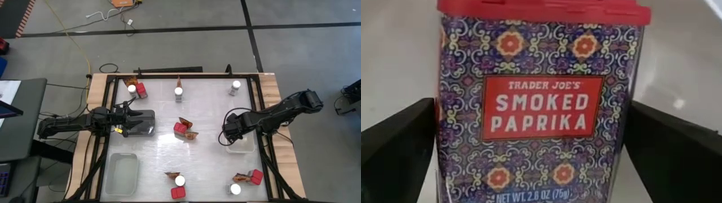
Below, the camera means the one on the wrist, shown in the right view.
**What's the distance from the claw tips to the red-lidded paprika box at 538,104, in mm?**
23

